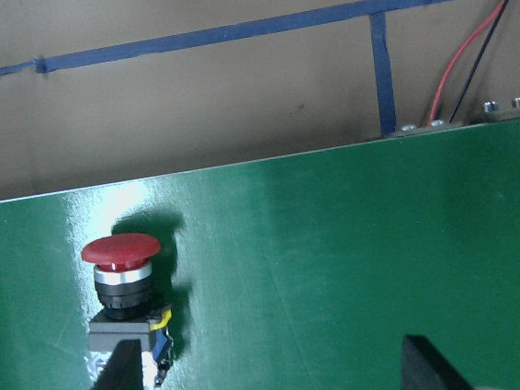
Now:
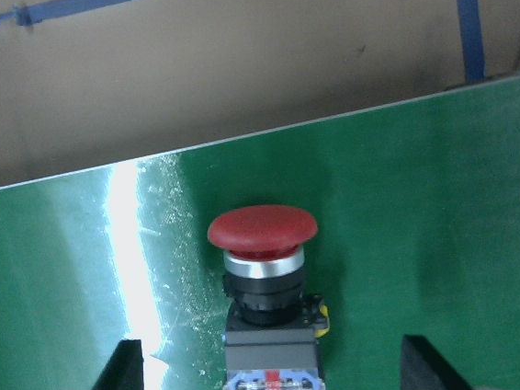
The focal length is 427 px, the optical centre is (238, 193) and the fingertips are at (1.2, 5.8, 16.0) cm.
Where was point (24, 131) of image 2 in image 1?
[34, 156]
